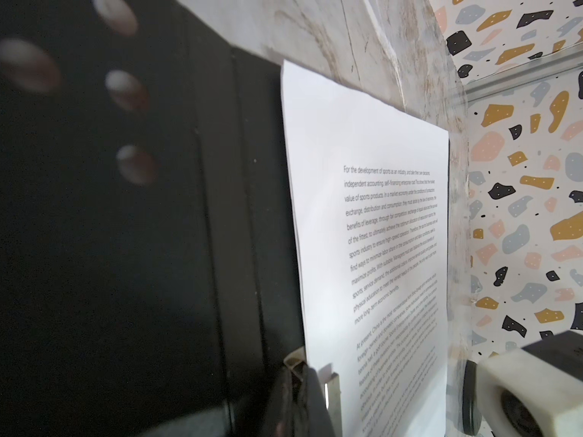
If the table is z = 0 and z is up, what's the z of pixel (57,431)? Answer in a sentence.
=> Its height is 0 mm.
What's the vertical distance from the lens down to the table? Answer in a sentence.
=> The camera is at 68 mm.
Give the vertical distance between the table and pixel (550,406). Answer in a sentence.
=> It's 76 mm up.
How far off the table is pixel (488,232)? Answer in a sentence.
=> It's 26 mm up.
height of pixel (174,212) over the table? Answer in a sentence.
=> It's 0 mm up.
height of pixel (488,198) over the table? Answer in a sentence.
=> Its height is 28 mm.
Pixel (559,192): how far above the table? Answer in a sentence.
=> It's 137 mm up.
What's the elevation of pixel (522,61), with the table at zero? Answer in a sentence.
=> It's 86 mm up.
